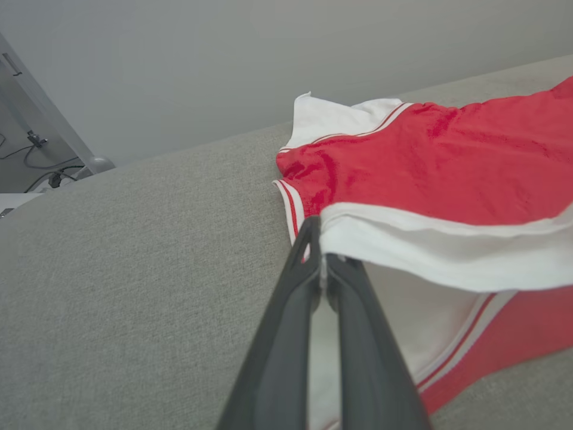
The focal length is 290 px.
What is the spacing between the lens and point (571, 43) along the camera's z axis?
0.52m

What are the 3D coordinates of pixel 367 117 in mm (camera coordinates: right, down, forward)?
(91, -109, 317)

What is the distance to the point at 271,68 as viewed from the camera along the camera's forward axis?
47.9 cm

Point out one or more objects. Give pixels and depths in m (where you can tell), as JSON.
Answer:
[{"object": "wall", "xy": [200, 71], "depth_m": 0.472}, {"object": "white sleeve", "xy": [469, 245]}]

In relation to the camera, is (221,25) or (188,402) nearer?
(188,402)

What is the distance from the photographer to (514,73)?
0.35 metres

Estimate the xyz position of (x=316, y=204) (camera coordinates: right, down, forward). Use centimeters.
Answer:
(2.4, -0.9, 23.9)

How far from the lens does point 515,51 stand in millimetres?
514

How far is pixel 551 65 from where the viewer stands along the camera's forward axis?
35.2 centimetres

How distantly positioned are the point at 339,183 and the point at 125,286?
0.610 ft

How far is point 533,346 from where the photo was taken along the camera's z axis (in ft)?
0.48

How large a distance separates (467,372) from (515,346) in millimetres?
32

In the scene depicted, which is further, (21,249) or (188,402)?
(21,249)

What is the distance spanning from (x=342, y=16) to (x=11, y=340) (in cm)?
53.7

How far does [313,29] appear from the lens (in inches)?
17.39

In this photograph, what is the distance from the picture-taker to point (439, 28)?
472mm

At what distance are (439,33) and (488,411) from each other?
566mm

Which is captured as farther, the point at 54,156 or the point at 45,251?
the point at 54,156
